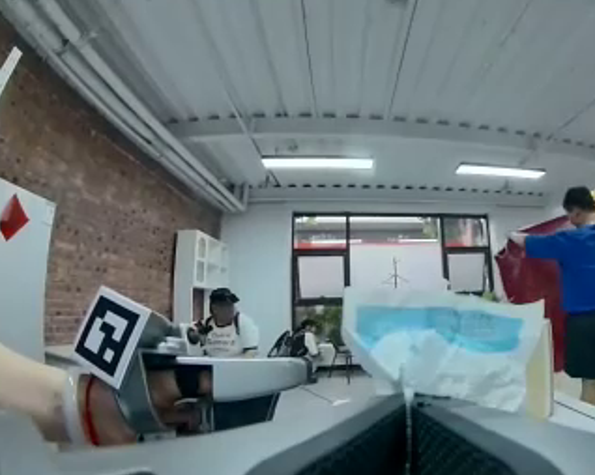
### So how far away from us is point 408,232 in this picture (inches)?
171.5in

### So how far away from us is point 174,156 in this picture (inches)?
123.9in

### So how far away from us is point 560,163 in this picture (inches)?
105.7in

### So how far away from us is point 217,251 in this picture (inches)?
166.6in

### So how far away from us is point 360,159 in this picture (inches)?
118.5in

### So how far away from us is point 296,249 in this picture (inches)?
191.5in

